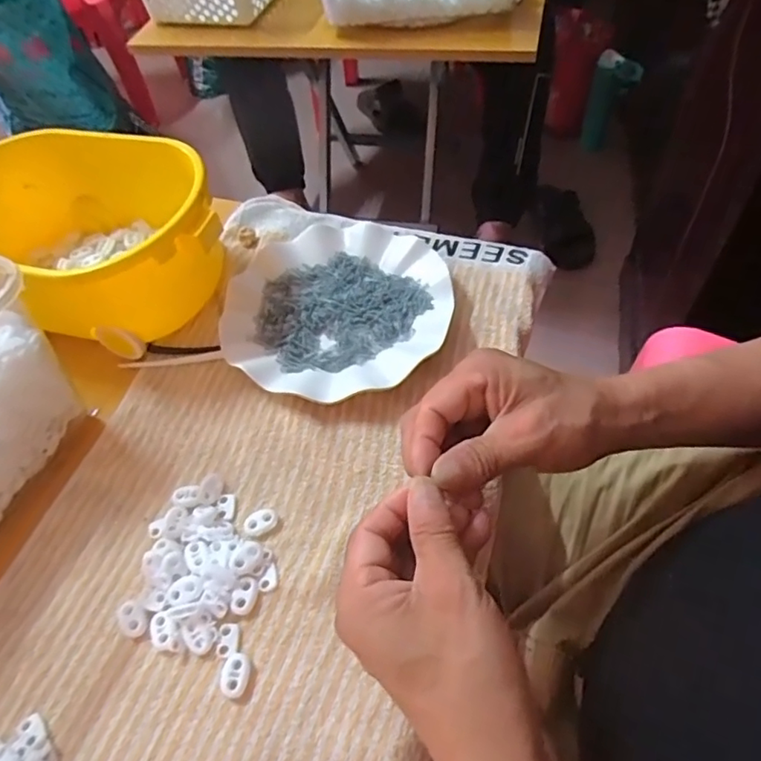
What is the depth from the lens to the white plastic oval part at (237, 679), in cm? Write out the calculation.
Edge pixels: (241, 652), (229, 699)
True size across the line of sight ≈ 2.7 cm
Size in pixels = √((241 - 229)² + (699 - 652)²) = 49 px
Focal length ≈ 560 px
Distance = focal length × true size / size in pixels = 560 × 2.7 / 49 = 30.9 cm
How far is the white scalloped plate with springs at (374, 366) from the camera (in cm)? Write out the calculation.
Edge pixels: (221, 316), (453, 316)
True size across the line of sight ≈ 18.9 cm
Size in pixels = 453 - 221 = 232 px
Distance = focal length × true size / size in pixels = 560 × 18.9 / 232 = 45.6 cm
